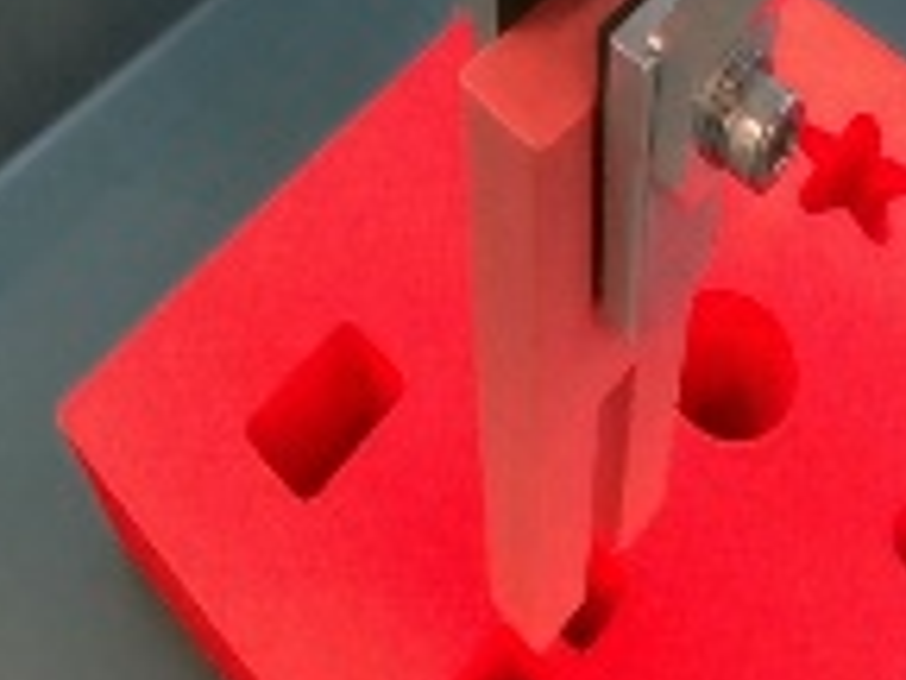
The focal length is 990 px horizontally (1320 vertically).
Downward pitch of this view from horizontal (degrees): 52
